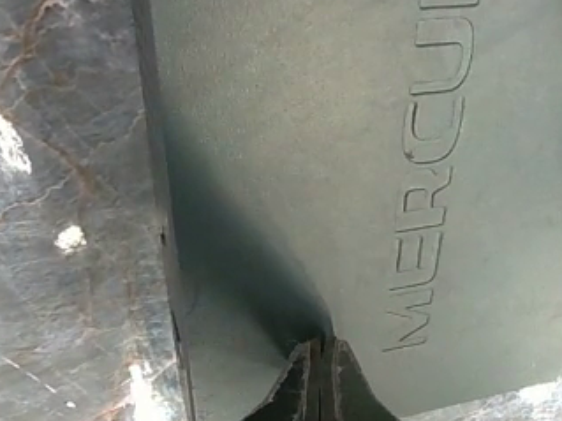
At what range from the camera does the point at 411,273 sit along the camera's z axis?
145 mm

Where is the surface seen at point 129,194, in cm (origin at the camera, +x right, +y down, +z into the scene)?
(-3.1, -0.3, 14.7)

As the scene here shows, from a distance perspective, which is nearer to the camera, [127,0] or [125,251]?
[127,0]

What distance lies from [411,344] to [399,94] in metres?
0.06

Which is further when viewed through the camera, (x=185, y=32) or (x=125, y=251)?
(x=125, y=251)

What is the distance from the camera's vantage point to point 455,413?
0.22 meters

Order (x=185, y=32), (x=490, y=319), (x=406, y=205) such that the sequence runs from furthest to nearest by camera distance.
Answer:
(x=490, y=319) → (x=406, y=205) → (x=185, y=32)

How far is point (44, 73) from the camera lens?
0.426 ft

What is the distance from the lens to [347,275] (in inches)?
5.53

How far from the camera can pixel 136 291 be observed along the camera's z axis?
159mm

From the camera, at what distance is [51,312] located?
0.512 feet

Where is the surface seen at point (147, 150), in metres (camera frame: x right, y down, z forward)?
(-0.027, -0.012, 0.143)

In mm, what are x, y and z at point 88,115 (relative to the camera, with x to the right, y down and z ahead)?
(-36, -18, 136)

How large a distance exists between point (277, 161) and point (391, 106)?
0.89 inches

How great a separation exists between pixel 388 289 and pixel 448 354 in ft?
0.10

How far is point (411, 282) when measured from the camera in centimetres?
14.6

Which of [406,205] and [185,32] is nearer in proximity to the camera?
[185,32]

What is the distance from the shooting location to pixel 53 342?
0.527ft

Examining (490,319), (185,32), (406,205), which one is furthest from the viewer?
(490,319)

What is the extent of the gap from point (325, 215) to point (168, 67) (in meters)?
0.04

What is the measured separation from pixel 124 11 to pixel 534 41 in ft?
0.24

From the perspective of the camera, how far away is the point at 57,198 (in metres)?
0.14
